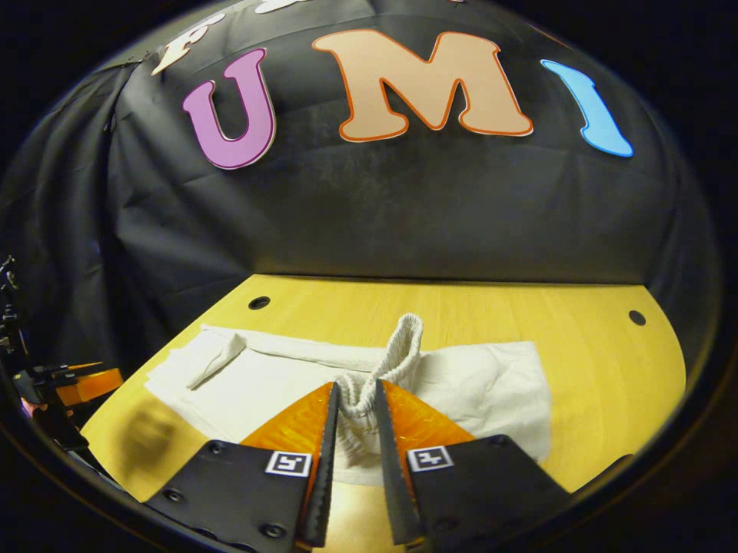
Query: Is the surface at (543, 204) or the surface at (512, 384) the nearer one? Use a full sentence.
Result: Between the surface at (512, 384) and the surface at (543, 204), the nearer to the camera turns out to be the surface at (512, 384).
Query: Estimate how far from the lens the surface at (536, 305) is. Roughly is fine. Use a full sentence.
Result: Seen from the camera, the surface at (536, 305) lies at a depth of 40 centimetres.
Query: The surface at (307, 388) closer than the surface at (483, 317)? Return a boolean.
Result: true
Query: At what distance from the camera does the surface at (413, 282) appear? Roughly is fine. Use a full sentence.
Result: Measured from the camera, the surface at (413, 282) is 53 centimetres away.
